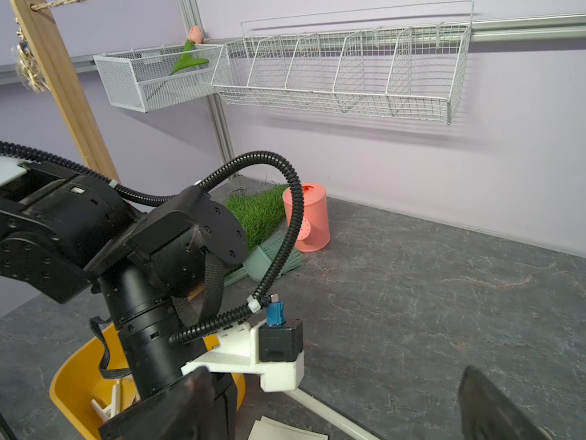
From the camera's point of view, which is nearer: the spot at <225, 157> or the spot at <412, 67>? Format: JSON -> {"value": "spot at <412, 67>"}
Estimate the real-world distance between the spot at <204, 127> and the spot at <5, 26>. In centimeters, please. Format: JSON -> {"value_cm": 45.0}
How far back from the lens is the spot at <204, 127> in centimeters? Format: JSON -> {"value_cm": 100.0}
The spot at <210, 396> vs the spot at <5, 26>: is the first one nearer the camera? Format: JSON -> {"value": true}
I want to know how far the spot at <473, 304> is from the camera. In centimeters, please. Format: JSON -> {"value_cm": 49.1}
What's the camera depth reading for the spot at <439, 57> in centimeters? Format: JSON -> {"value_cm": 53.5}
